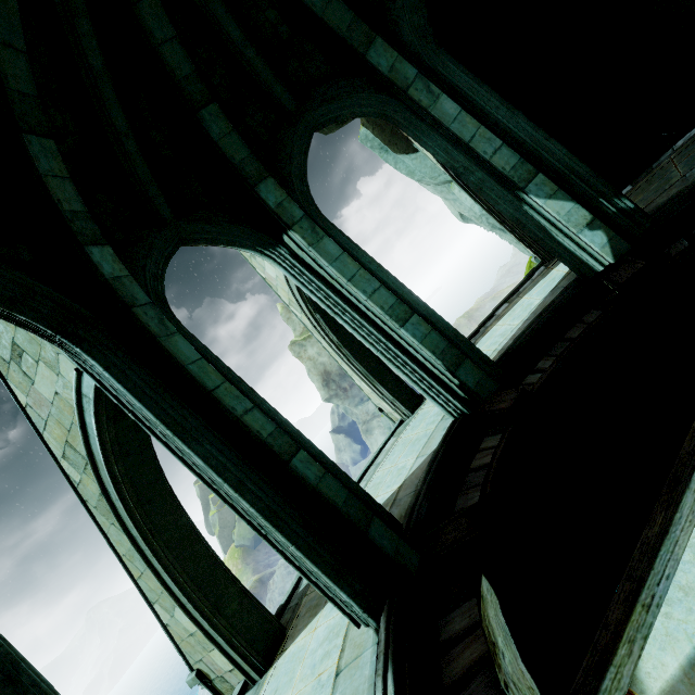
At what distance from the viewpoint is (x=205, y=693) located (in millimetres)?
56469

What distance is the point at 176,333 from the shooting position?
4344 millimetres

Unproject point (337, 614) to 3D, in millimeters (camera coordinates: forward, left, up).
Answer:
(4730, 140, -3629)

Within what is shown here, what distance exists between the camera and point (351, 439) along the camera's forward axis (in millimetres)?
66188

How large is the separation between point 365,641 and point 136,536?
3.62 meters

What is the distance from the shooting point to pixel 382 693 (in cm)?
290

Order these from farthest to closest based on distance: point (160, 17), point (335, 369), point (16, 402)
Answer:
point (335, 369) → point (16, 402) → point (160, 17)

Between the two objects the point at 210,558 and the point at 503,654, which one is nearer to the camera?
the point at 503,654

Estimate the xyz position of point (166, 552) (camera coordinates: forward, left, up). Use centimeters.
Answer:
(520, 271, -306)

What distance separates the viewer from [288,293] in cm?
864

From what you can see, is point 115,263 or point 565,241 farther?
point 565,241

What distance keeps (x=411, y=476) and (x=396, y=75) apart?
691 cm

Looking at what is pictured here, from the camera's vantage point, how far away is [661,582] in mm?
2121

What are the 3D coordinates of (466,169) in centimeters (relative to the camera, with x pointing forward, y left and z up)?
(631, -216, 322)

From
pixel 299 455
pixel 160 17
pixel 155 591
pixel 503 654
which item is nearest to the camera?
pixel 503 654

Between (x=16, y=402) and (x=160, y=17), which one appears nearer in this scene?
(x=160, y=17)

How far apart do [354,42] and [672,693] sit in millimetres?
7905

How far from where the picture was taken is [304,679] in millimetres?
4207

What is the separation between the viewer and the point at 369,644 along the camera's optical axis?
3.64 metres

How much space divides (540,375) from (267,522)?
203 inches

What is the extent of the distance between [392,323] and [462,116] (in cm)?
367

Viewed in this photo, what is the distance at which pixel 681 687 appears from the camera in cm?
160

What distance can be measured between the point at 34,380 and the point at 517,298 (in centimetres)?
1012
